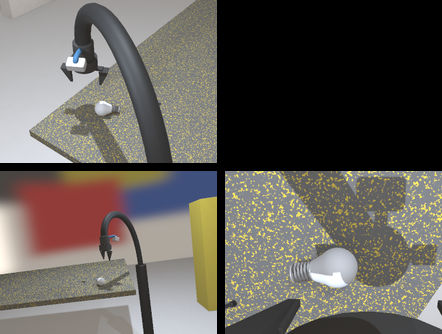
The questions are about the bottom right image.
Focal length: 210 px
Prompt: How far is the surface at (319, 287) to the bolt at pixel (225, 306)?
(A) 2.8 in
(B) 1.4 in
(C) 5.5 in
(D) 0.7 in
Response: (C) 5.5 in

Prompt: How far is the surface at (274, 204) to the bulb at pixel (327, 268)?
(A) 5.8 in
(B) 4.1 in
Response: (B) 4.1 in

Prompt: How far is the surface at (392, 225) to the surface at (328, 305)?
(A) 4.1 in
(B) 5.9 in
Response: (B) 5.9 in

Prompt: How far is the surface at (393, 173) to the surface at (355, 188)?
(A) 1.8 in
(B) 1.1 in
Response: (A) 1.8 in

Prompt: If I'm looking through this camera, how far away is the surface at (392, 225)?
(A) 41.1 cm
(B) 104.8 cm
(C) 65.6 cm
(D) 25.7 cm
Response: (D) 25.7 cm

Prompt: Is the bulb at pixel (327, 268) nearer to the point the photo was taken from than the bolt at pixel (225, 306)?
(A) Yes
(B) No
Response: (A) Yes

